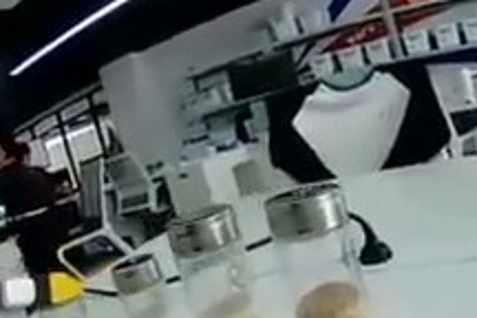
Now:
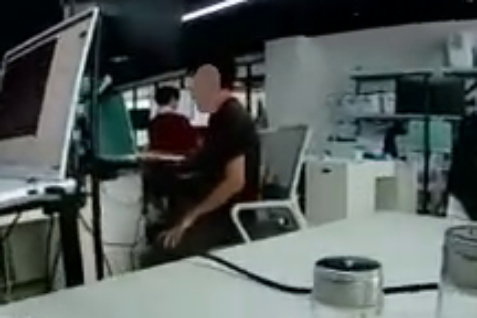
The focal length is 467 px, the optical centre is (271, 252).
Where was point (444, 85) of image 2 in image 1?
[274, 60]
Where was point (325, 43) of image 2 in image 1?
[156, 53]
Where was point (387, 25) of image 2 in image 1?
[208, 19]
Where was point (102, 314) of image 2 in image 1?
out of view
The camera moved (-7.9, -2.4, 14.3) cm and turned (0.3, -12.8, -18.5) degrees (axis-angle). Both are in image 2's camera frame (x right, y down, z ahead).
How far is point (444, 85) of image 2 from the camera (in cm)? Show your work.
Match in image 1: (274, 60)
Lens distortion: too large to triangulate
Depth ≈ 344.1 cm
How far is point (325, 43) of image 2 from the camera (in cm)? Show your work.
Match in image 1: (156, 53)
Lens distortion: too large to triangulate
Depth ≈ 592.7 cm
